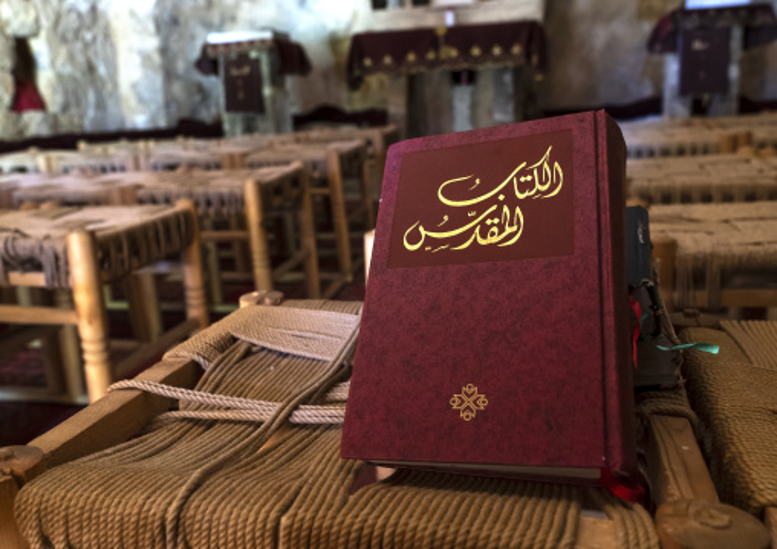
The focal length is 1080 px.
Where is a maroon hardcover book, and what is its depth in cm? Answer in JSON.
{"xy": [497, 305], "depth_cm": 66.2}
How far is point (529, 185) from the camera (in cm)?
68.1
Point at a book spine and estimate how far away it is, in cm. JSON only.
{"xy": [614, 302], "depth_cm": 63.8}
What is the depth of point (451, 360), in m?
0.661
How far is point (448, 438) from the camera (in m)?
0.646
